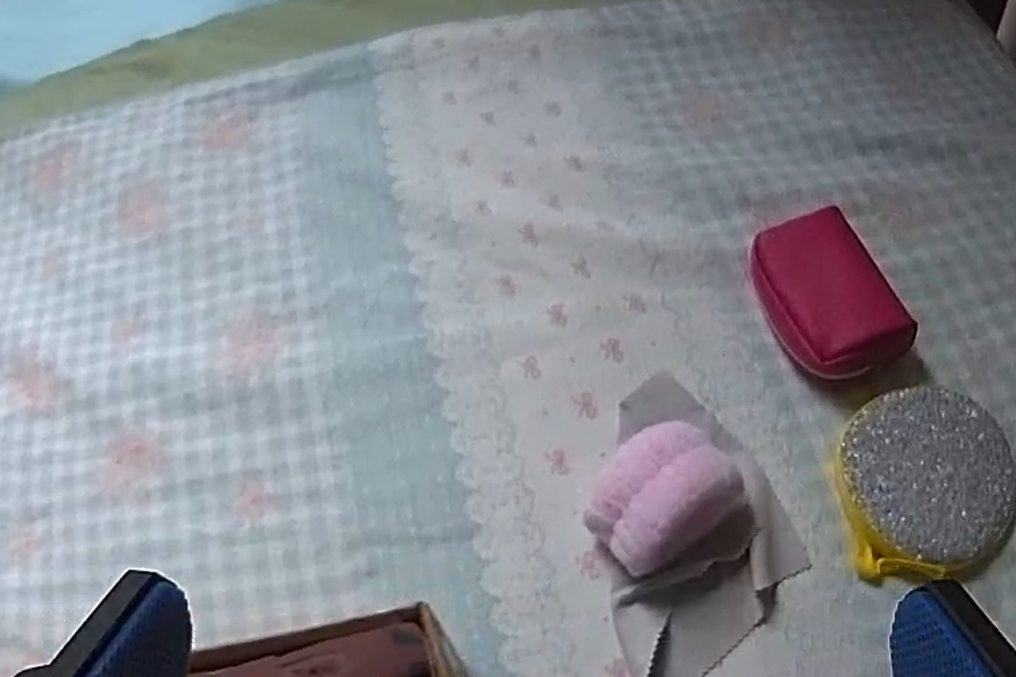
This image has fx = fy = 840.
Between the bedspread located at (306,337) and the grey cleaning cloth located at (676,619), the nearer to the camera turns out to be the grey cleaning cloth.
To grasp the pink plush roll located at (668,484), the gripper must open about 7.2 cm.
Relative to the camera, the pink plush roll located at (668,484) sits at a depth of 39.2 cm.
